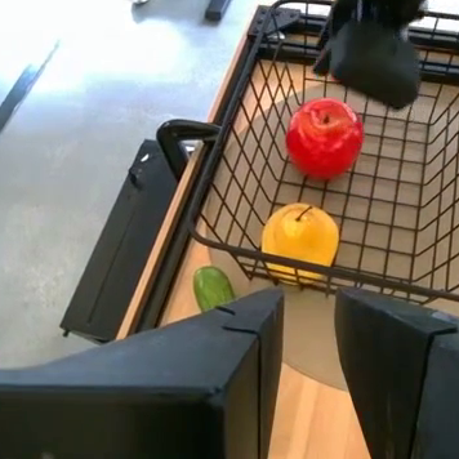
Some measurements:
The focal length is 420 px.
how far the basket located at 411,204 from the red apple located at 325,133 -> 0.121 m
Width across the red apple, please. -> 0.077 m
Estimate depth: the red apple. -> 0.429 m
